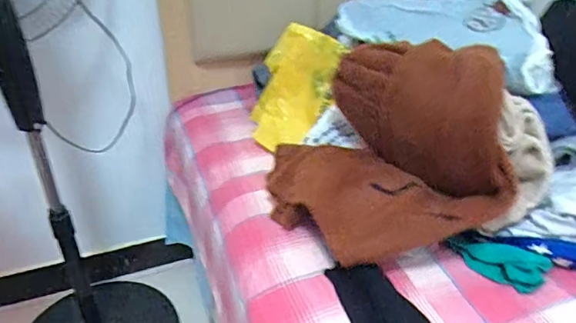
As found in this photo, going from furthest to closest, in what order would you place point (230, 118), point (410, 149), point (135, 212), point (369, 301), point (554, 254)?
1. point (135, 212)
2. point (230, 118)
3. point (410, 149)
4. point (554, 254)
5. point (369, 301)

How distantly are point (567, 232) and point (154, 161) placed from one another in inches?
32.99

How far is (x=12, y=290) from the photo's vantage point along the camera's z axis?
1.20m

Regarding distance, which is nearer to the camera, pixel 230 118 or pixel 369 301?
pixel 369 301

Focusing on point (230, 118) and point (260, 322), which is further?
point (230, 118)

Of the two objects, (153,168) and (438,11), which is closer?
(438,11)

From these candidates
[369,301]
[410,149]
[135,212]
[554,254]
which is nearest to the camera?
[369,301]

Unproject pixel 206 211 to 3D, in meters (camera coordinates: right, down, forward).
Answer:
(-0.145, 0.090, 0.885)

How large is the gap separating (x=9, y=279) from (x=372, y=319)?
0.98 m

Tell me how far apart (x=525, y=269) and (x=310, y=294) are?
293 millimetres

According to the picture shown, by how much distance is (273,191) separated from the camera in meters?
0.77

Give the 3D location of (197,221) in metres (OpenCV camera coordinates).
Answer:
(-0.167, 0.110, 0.914)

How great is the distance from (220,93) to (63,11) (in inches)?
14.23

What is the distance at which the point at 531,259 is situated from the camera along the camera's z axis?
67.4cm

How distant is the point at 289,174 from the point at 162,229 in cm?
61.4

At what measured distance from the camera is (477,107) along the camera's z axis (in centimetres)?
67.4

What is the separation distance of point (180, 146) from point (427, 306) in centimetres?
67.2

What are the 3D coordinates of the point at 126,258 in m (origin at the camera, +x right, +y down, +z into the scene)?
(-0.419, 0.253, 1.290)

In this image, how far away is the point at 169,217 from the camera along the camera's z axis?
1.26 m

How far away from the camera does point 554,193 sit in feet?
2.26

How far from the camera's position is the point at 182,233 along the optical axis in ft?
4.23

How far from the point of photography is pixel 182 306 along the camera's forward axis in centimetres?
128.0

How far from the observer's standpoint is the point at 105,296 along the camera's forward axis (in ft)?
3.89
